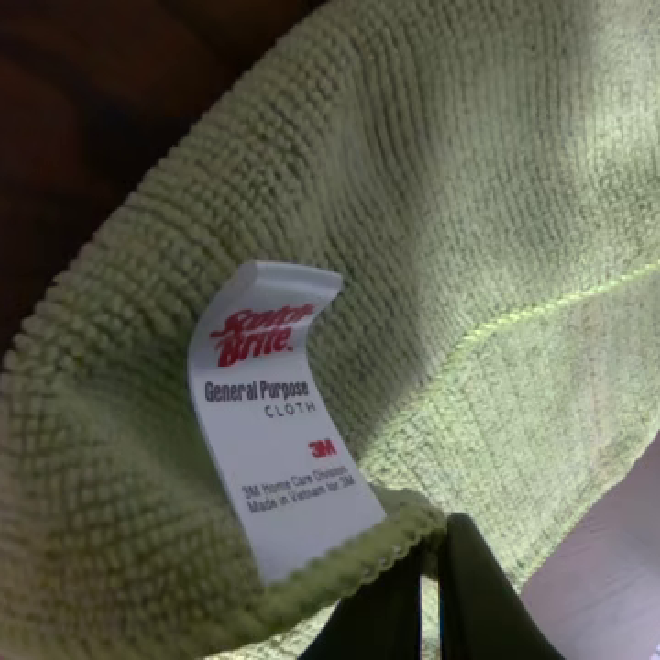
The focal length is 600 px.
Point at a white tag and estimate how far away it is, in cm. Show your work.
Pixel: (307, 505)
Opposite edges: (252, 262), (307, 561)
Apparent size = sqrt((307 - 252)^2 + (561 - 262)^2) = 304 px
Real size ≈ 4.0 cm
Depth = focal length * real size / apparent size = 600 * 4.0 / 304 = 7.9 cm
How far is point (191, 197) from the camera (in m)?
0.075
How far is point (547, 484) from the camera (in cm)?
20.9
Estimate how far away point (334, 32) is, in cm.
7.9
